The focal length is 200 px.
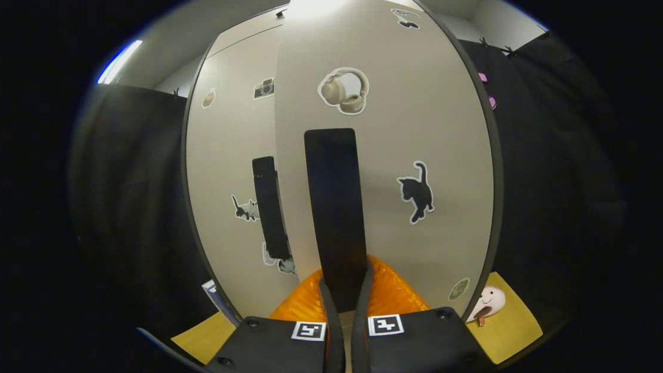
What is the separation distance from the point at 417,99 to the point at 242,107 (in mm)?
174

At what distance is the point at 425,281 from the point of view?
0.495 feet

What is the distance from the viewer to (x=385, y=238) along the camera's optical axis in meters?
0.144

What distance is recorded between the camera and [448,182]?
14.7 cm

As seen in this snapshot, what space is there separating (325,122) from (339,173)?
0.164 ft

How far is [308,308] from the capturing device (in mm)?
85

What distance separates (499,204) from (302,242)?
0.192 meters

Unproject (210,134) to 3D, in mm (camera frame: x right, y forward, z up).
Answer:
(-146, 186, 70)

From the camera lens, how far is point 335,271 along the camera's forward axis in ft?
0.375

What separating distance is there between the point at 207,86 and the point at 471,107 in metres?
0.322

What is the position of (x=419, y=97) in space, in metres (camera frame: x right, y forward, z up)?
(0.075, 0.136, 0.089)

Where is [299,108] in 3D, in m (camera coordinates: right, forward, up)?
(-0.025, 0.129, 0.065)

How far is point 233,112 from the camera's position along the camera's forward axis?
0.581 feet

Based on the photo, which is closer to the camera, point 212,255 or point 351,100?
point 351,100

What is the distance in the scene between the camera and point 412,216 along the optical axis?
0.145m

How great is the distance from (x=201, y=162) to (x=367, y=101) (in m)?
0.198

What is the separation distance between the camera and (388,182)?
140mm

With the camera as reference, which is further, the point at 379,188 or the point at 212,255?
the point at 212,255

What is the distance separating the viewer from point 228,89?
179 millimetres

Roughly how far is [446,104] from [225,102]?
239 millimetres
